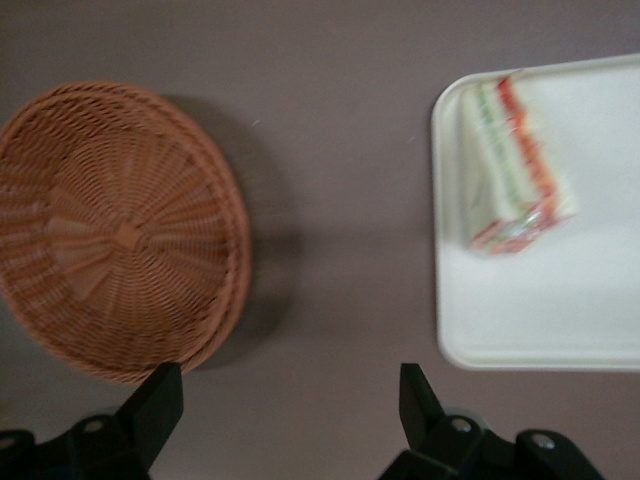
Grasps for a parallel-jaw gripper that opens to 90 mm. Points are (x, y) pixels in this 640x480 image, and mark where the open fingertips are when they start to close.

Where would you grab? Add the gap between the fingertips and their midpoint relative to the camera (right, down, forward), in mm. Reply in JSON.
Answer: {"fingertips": [[459, 194], [573, 168]], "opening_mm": 80, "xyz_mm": [144, -48, 290]}

